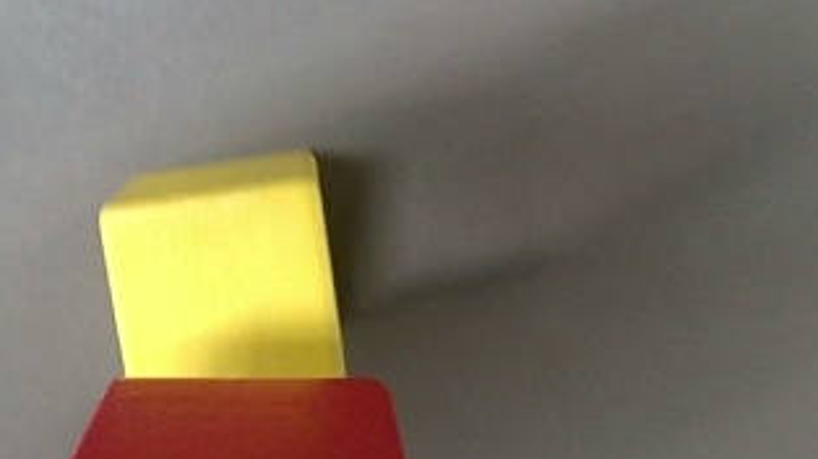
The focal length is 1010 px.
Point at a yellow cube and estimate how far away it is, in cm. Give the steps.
Pixel: (220, 262)
Opposite edges: (113, 293), (329, 261)
Size in pixels = √((329 - 113)² + (293 - 261)²) = 218 px
True size ≈ 4.8 cm
Depth = focal length × true size / size in pixels = 1010 × 4.8 / 218 = 22.2 cm
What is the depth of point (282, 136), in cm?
26.1
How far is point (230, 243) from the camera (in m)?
0.22
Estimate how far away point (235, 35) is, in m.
0.26
